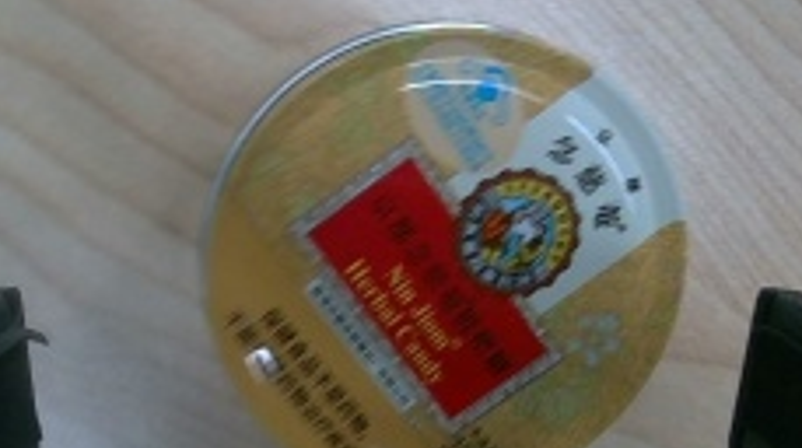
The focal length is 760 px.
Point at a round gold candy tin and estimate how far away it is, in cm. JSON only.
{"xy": [450, 239], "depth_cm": 10.5}
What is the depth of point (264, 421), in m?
0.111
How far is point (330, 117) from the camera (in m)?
0.099
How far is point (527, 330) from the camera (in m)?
0.110
